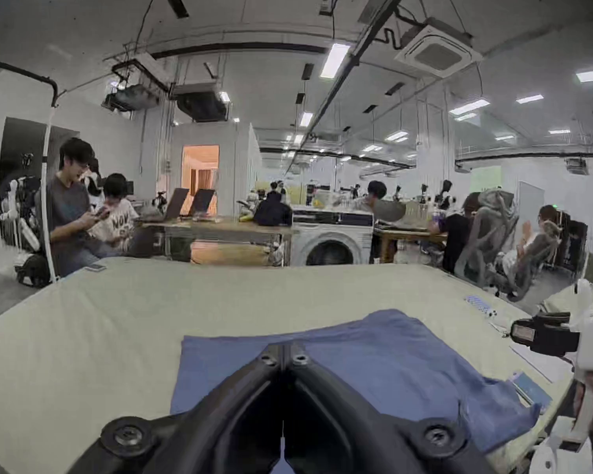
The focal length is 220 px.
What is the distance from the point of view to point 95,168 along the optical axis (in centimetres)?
237.7

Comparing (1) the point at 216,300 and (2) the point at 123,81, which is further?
(2) the point at 123,81

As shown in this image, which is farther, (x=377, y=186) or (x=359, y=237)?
(x=377, y=186)

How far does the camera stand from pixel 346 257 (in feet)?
5.17

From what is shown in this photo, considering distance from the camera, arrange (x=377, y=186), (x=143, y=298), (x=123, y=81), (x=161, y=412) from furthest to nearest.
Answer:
(x=123, y=81), (x=377, y=186), (x=143, y=298), (x=161, y=412)

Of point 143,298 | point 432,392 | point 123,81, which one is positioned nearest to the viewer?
point 432,392

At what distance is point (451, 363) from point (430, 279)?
2.288 feet

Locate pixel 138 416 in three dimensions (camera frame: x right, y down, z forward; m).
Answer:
(-0.247, 0.287, 0.216)

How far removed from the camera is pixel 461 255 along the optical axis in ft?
4.24

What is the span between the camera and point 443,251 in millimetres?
1484

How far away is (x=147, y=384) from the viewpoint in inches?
11.40

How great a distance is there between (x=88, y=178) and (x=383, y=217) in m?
3.75

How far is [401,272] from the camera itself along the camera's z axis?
1114 millimetres

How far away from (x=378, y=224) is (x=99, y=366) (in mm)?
1706

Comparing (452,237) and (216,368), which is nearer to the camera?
(216,368)

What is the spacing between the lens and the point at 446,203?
11.638ft

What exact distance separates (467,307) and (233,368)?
866 millimetres

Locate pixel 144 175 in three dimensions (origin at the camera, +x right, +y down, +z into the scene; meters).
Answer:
(-3.749, -1.591, 4.597)

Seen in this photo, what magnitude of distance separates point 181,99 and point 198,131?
120.7 centimetres

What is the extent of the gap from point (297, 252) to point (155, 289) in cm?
95.5

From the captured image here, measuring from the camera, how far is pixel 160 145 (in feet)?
15.34

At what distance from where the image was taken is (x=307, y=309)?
2.245 ft

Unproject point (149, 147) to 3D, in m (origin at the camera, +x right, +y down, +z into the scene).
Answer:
(-3.637, -2.297, 4.524)
